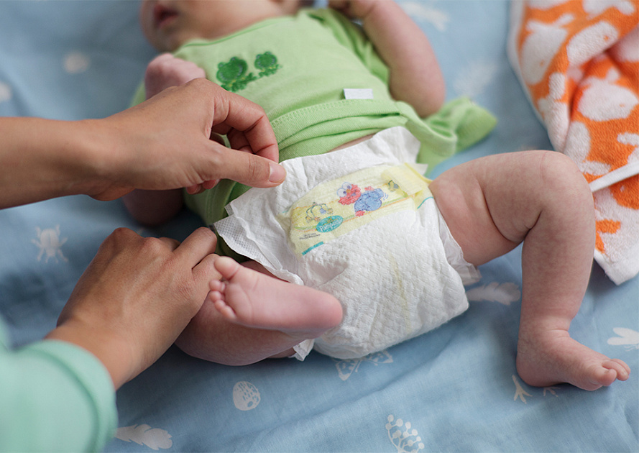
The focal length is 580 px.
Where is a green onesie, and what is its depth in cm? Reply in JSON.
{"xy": [319, 93], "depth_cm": 39.0}
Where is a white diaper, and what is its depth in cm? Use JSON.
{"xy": [357, 241], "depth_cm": 34.3}
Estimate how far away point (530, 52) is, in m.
0.47
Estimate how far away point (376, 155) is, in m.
0.38
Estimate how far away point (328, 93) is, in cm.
39.3
